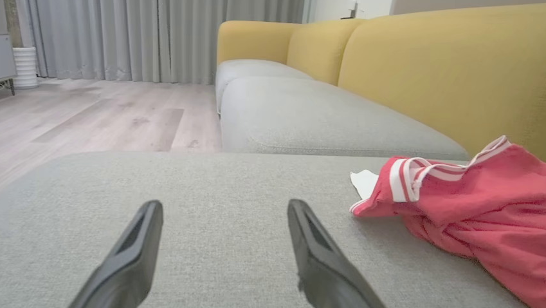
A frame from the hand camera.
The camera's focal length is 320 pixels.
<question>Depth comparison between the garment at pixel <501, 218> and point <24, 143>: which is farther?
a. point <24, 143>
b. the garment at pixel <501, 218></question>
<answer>a.</answer>
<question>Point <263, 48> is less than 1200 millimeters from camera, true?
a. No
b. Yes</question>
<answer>a.</answer>
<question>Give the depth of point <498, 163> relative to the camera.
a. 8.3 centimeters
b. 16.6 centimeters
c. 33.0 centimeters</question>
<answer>c.</answer>
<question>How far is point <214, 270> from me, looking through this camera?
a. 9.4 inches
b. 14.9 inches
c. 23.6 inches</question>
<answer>a.</answer>
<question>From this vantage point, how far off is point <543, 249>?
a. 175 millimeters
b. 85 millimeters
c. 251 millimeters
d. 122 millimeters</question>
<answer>c.</answer>
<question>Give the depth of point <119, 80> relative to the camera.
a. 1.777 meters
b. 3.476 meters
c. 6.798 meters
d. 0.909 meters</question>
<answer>b.</answer>
